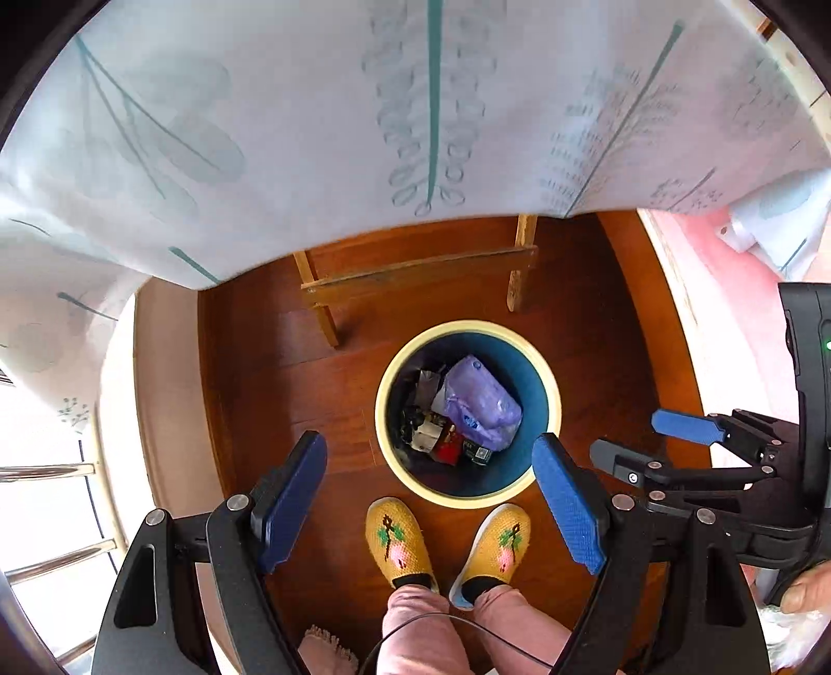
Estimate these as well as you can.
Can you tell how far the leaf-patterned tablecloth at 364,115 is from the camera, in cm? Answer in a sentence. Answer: Measured from the camera, the leaf-patterned tablecloth at 364,115 is 8.3 centimeters away.
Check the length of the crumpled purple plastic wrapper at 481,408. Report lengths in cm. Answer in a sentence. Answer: In real life, the crumpled purple plastic wrapper at 481,408 is about 15.4 centimeters long.
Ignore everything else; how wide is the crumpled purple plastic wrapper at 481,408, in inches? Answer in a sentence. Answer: The crumpled purple plastic wrapper at 481,408 has a width of 3.9 inches.
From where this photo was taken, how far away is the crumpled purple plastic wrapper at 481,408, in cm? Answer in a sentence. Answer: The range from the camera to the crumpled purple plastic wrapper at 481,408 is 49.9 centimeters.
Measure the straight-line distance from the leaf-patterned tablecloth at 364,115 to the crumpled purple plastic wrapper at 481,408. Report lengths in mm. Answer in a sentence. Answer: In the real scene, the leaf-patterned tablecloth at 364,115 and the crumpled purple plastic wrapper at 481,408 are separated by 459 millimeters, point to point.
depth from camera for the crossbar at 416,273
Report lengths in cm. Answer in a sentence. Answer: In this image, the depth of the crossbar at 416,273 is roughly 53.1 centimeters.
